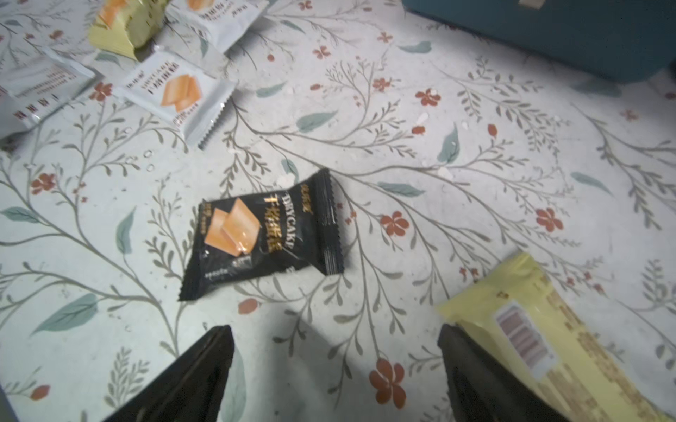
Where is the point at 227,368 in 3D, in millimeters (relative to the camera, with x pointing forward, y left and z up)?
(97, 44, -62)

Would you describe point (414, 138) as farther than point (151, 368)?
Yes

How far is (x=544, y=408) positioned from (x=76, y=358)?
19.8 centimetres

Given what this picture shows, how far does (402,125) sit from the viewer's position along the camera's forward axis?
0.17 meters

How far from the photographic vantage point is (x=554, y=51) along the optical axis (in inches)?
6.87

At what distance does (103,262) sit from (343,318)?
0.474 ft

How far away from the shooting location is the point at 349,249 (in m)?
0.14

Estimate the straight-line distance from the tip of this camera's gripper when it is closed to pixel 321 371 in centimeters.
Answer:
3.3

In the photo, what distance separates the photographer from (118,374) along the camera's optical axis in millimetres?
118

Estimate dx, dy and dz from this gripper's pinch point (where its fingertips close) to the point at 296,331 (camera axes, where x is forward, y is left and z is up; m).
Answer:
(0.027, 0.021, -0.010)

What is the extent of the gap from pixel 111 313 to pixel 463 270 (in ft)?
0.64

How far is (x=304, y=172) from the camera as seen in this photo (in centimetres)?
15.6

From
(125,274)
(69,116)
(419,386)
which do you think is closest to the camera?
(419,386)

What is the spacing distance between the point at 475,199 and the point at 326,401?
0.431 feet

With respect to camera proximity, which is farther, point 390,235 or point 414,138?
point 414,138

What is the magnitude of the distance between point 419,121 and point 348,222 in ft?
0.29

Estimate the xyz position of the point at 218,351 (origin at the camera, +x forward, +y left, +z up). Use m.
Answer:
(0.089, 0.044, -0.051)

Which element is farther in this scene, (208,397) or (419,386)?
(419,386)

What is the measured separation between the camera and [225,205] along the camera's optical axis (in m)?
0.13

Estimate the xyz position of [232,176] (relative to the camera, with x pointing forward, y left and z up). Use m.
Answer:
(0.157, 0.069, 0.019)

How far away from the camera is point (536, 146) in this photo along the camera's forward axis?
157mm

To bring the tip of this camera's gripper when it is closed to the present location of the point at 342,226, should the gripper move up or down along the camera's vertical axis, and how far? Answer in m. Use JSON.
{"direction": "up", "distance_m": 0.040}

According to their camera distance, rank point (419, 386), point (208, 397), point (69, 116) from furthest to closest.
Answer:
point (69, 116) > point (419, 386) > point (208, 397)

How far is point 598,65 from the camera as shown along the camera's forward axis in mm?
167

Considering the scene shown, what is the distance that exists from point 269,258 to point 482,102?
0.18 metres

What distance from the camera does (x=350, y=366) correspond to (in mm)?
116

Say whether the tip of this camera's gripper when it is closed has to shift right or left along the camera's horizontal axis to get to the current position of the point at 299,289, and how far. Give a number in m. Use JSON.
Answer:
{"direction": "left", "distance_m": 0.020}
